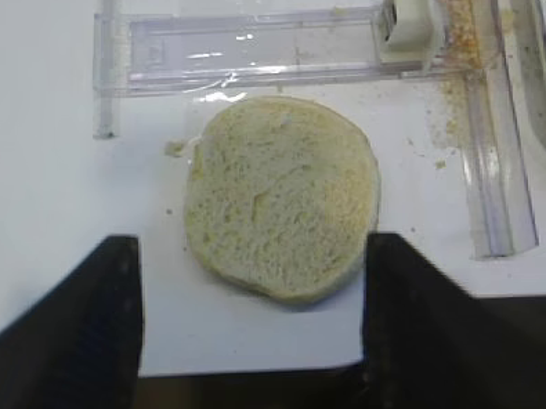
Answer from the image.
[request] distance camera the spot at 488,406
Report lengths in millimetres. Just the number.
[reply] 69
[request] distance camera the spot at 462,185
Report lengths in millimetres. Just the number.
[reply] 303
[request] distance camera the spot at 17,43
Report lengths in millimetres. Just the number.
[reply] 314
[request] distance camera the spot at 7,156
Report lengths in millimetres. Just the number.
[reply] 303
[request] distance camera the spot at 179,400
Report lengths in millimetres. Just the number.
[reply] 288
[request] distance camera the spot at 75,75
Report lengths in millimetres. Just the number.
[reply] 311
